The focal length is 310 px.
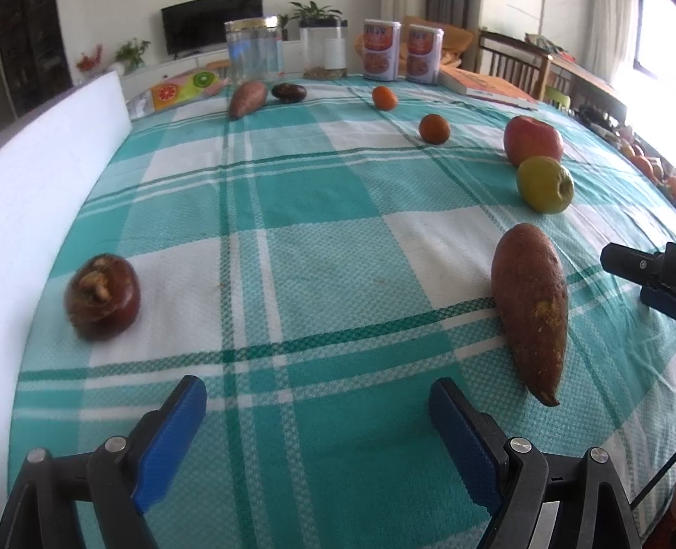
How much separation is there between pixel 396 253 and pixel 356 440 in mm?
103

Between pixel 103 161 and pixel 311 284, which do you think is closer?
pixel 311 284

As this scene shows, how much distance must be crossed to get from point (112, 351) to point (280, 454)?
0.097 metres

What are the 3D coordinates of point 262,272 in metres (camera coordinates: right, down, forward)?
(-0.039, -0.001, 0.159)

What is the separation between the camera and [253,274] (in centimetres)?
15.8

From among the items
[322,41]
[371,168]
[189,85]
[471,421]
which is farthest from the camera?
[322,41]

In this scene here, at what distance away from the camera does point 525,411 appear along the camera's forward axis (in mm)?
109

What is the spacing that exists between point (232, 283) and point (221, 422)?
72mm

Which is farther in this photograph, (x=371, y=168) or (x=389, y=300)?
(x=371, y=168)

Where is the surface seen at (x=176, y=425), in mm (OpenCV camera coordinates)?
(-50, 47, 79)

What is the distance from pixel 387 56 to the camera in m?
0.438

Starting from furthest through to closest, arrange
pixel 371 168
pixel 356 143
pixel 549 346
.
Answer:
pixel 356 143 > pixel 371 168 > pixel 549 346

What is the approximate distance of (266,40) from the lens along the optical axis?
1.260 ft

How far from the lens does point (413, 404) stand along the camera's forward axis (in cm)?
11.5

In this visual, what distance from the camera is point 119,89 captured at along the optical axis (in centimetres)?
28.2

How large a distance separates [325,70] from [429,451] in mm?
554

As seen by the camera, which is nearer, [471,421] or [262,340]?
[471,421]

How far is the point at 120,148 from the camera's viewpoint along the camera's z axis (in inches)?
11.48

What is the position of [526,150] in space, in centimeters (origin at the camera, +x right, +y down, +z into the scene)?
(18.3, -12.1, 24.4)

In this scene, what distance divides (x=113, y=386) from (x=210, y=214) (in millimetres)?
126

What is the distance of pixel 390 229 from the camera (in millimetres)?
187

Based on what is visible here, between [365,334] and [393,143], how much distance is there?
209mm

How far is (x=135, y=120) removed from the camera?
0.361m
